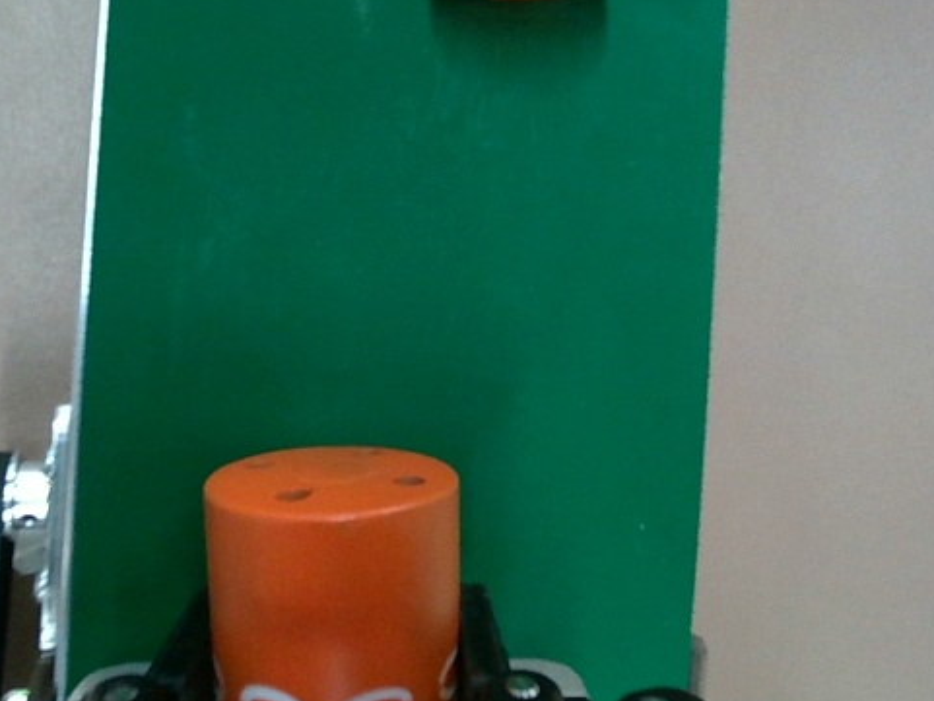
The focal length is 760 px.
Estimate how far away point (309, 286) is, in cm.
15.9
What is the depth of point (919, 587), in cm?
31.9
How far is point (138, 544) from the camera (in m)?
0.150
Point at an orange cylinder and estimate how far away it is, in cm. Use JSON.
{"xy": [331, 540], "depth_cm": 11.0}
